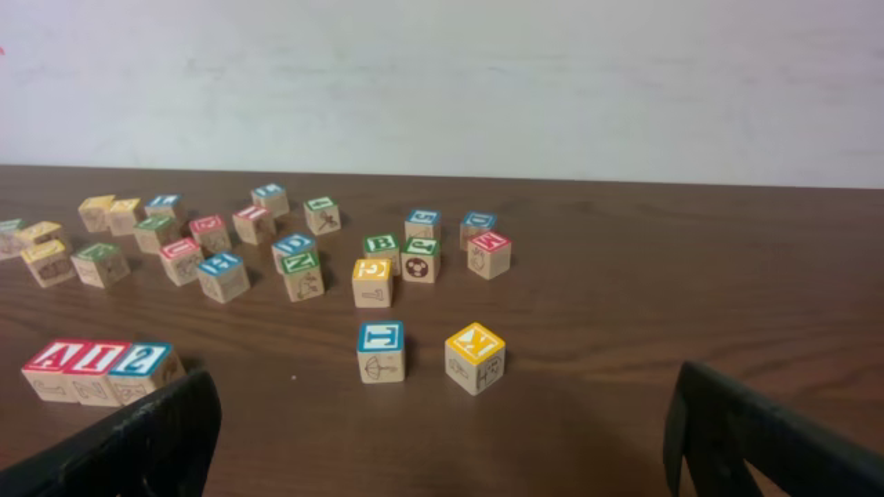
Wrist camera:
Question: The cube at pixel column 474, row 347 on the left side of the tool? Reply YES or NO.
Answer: NO.

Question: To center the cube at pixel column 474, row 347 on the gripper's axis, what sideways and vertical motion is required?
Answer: 2.3 centimetres to the right and 11.4 centimetres down.

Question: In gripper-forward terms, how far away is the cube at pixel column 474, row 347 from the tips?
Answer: About 17.3 centimetres.

